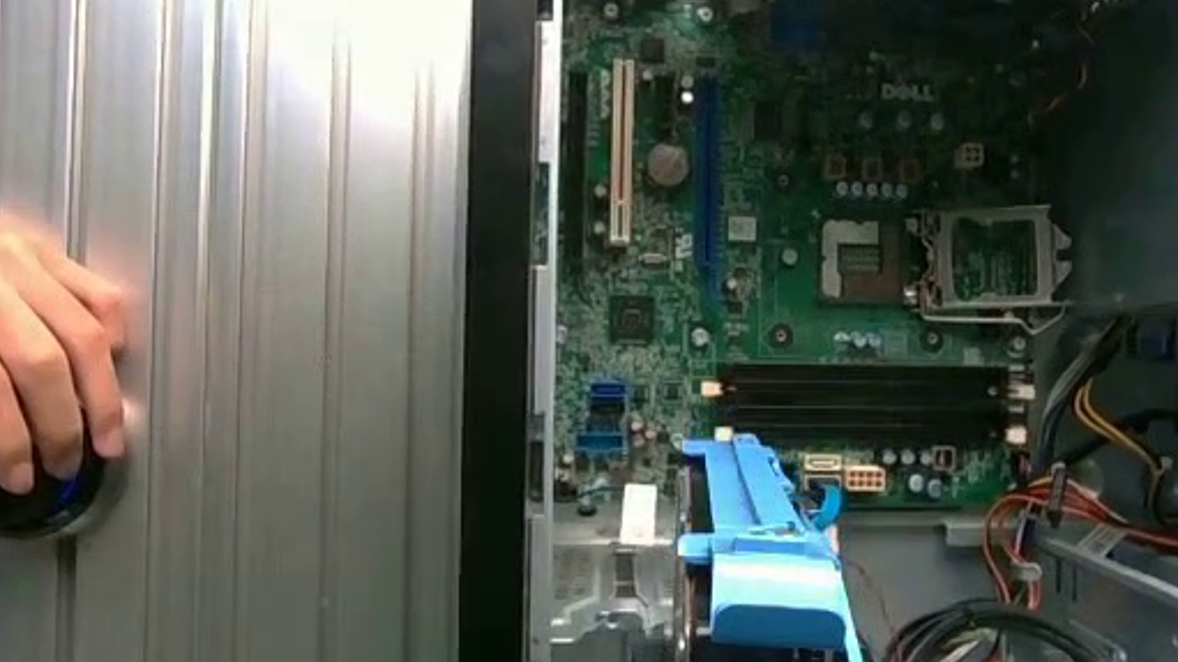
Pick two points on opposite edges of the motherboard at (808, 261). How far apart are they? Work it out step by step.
True size ~ 21.4 cm
Edges: (803, 484), (814, 41)
Size in the image = sqrt((814 - 803)**2 + (484 - 41)**2) = 443 px
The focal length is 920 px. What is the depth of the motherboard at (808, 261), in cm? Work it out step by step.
Distance = focal length * true size / size in the image = 920 * 21.4 / 443 = 44.4 cm
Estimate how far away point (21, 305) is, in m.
0.37
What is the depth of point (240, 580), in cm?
42.9
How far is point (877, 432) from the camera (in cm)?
43.5
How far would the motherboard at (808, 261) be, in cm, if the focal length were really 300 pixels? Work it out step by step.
Distance = focal length * true size / size in the image = 300 * 21.4 / 443 = 14.5 cm
